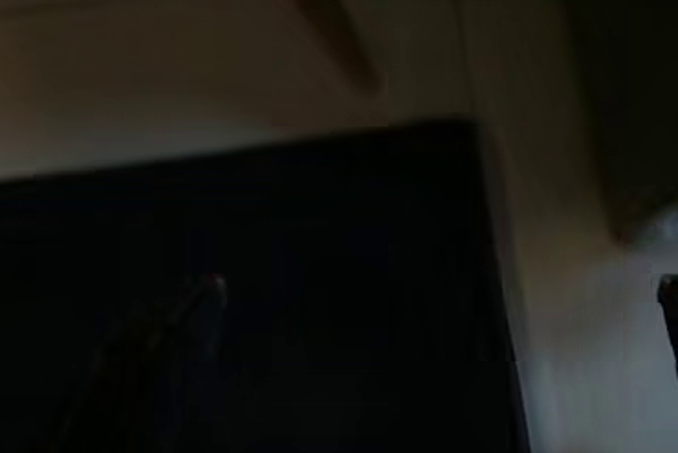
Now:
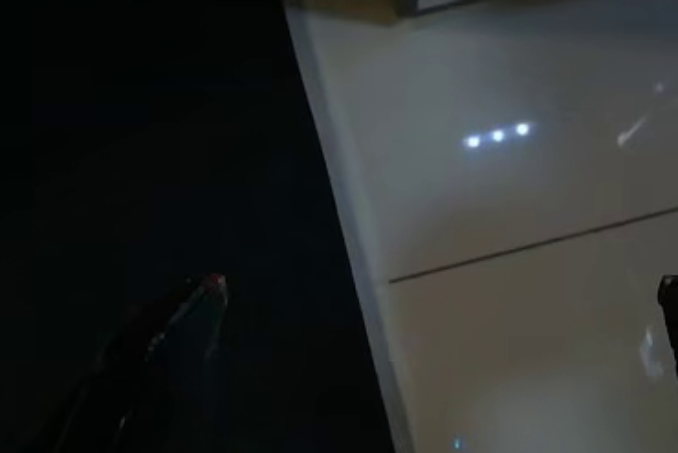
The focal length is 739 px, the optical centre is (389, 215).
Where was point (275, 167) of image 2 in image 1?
[472, 383]
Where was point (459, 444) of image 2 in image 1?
out of view
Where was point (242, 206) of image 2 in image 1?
[435, 421]
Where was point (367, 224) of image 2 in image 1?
out of view
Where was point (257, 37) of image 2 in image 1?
[460, 237]
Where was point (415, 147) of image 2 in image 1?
[617, 375]
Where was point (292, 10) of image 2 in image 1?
[498, 211]
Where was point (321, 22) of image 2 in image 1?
[528, 229]
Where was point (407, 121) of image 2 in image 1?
[611, 347]
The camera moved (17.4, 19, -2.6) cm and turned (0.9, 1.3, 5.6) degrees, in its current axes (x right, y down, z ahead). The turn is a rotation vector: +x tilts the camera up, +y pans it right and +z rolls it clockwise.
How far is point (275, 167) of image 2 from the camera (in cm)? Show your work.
In image 1: (472, 383)
Lens distortion: small
With the camera's turn undone = (472, 383) rotated by (-0.9, -1.3, -5.6) degrees = (472, 387)
Shift in y = 387 - 167 = 220 px
Pixels from centre = 387 - 215 = 172 px
Depth = (focal length * move down - pixels from centre * move ahead) / shift = (739 * 19 - 172 * (-2.6)) / 220 = (14041 - (-447.2)) / 220 = 14488.2 / 220 = 65.9 cm
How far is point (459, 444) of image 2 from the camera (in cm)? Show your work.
In image 1: out of view, so can't triangulate
Depth by eye ≈ 62.3 cm
